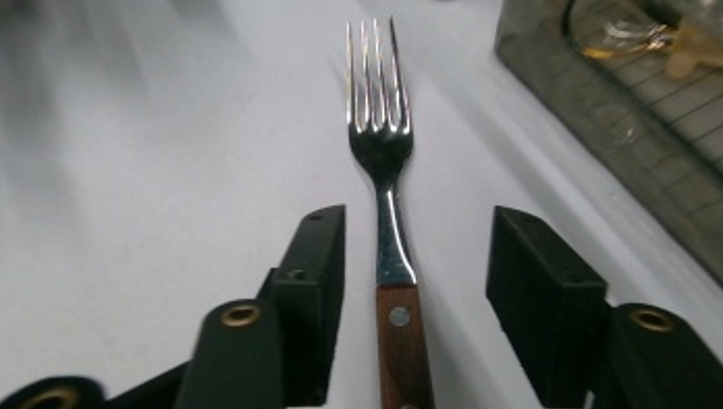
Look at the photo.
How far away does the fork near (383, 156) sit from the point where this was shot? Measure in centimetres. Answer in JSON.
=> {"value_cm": 16.7}
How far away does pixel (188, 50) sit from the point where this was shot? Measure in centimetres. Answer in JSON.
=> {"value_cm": 20.8}
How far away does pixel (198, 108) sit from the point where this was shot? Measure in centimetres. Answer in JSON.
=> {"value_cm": 19.0}
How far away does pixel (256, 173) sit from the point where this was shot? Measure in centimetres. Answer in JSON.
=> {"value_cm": 17.1}
